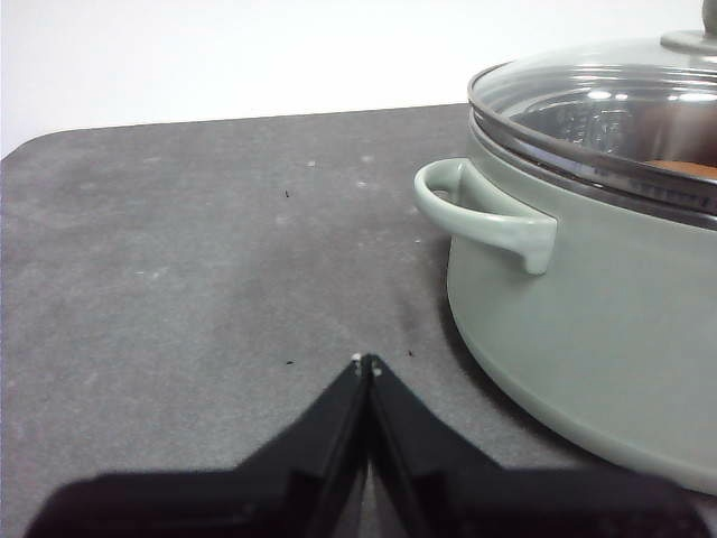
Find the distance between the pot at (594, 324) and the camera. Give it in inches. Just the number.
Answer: 7.7
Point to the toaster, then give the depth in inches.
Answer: no toaster in view
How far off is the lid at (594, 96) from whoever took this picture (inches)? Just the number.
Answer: 12.8
